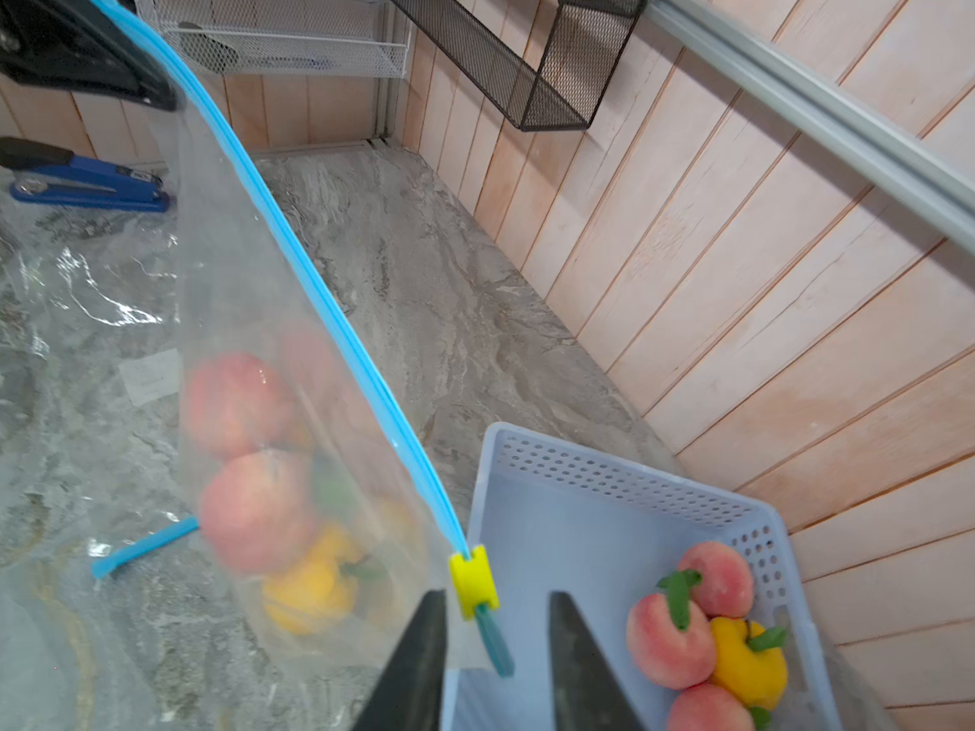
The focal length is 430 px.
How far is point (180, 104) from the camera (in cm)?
18.0
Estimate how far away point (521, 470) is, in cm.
47.8
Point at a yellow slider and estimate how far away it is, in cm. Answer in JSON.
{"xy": [473, 584], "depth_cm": 10.3}
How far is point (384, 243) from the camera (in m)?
0.659
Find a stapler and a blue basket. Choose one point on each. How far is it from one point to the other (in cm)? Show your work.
Stapler: at (84, 178), depth ≈ 51.4 cm
Blue basket: at (613, 470), depth ≈ 45.5 cm
Offset in the image plane ≈ 69.0 cm
Depth offset = 51.4 - 45.5 = 5.9 cm
Straight-line distance = √(offset in the image plane² + depth offset²) = √(69.0² + 5.9²) = 69.3 cm
